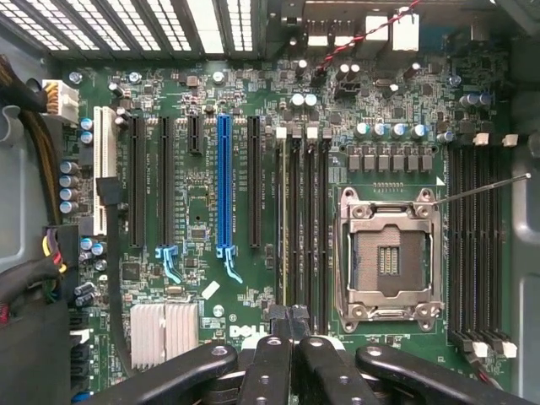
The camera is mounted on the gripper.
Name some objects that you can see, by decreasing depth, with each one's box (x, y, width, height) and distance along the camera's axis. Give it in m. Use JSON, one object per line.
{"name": "silver CPU socket", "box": [333, 187, 111, 145], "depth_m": 0.236}
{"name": "black memory slot", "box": [303, 144, 13, 186], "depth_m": 0.234}
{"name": "black memory slot", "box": [317, 140, 14, 194], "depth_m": 0.233}
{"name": "silver cylindrical capacitor", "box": [410, 124, 17, 16], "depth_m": 0.230}
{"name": "silver cylindrical capacitor", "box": [391, 123, 15, 16], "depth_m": 0.230}
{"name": "black expansion slot", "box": [247, 116, 15, 131], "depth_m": 0.229}
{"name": "black expansion slot", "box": [187, 115, 17, 40], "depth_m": 0.229}
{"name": "black expansion slot", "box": [158, 117, 17, 129], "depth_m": 0.227}
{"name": "silver cylindrical capacitor", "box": [73, 282, 22, 14], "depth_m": 0.227}
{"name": "silver cylindrical capacitor", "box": [335, 64, 15, 17], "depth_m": 0.225}
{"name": "silver cylindrical capacitor", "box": [91, 242, 16, 14], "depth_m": 0.225}
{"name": "silver cylindrical capacitor", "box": [60, 161, 19, 14], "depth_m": 0.225}
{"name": "black expansion slot", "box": [127, 116, 20, 132], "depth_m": 0.225}
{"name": "silver cylindrical capacitor", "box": [59, 188, 20, 13], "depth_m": 0.225}
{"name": "silver cylindrical capacitor", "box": [59, 175, 20, 13], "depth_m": 0.225}
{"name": "silver cylindrical capacitor", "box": [59, 201, 19, 13], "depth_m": 0.224}
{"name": "blue expansion slot", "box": [216, 115, 27, 169], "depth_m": 0.223}
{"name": "silver cylindrical capacitor", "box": [108, 82, 16, 16], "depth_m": 0.222}
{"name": "green computer motherboard", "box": [64, 50, 446, 342], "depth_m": 0.221}
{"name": "black cable", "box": [96, 177, 42, 200], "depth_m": 0.213}

